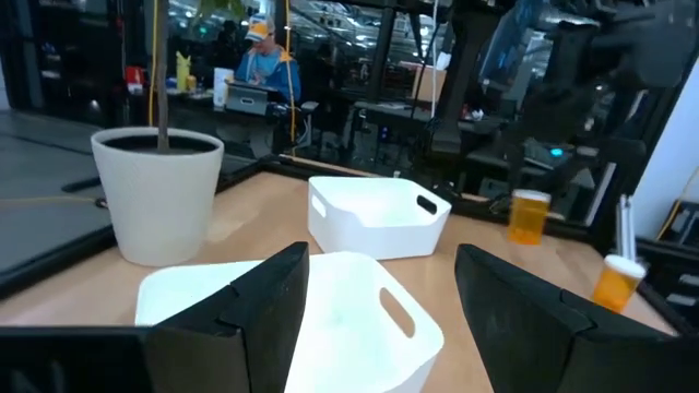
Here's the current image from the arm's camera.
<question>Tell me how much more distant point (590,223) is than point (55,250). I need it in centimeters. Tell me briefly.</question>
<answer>Depth difference is 37.3 cm.</answer>
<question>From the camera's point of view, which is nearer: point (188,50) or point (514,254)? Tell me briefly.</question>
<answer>Point (514,254).</answer>
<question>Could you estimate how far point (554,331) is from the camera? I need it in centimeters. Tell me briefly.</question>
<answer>I'd estimate 6.3 cm.</answer>
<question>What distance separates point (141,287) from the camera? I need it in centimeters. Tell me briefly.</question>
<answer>Roughly 24.9 cm.</answer>
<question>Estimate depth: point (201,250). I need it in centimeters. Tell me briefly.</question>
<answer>Estimated at 46.3 cm.</answer>
